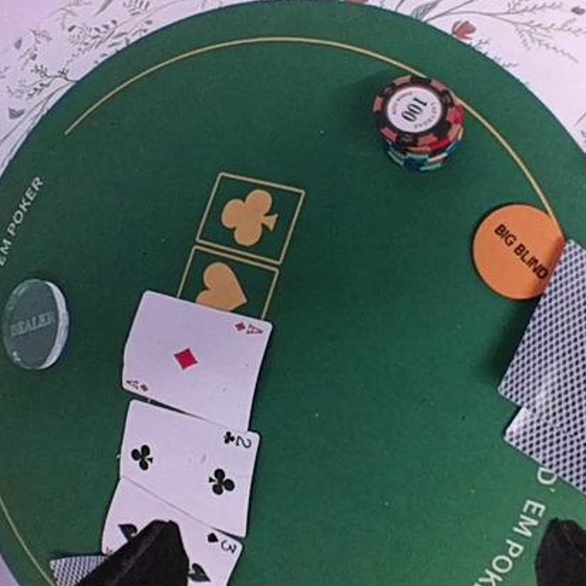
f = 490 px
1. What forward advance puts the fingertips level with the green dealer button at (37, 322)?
17.7 cm along the approach axis.
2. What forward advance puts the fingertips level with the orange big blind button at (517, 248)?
16.3 cm along the approach axis.
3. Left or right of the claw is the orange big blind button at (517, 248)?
From what I can see, right.
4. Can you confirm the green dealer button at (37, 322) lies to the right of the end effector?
Nope
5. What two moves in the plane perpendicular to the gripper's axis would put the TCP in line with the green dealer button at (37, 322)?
It's 21.3 cm to the left and 3.9 cm down.
